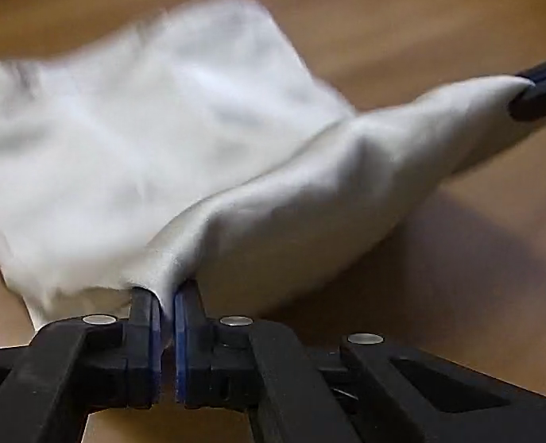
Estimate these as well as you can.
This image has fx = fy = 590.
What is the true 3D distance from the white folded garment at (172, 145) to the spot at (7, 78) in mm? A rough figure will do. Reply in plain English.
Estimated: 137 mm.

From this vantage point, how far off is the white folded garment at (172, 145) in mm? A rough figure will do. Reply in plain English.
Approximately 366 mm.

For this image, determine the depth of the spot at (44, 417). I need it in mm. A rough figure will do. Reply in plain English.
Around 69 mm.

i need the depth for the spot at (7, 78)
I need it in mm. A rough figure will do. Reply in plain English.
It's 386 mm away.

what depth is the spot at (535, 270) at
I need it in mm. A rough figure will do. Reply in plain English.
The depth is 367 mm.

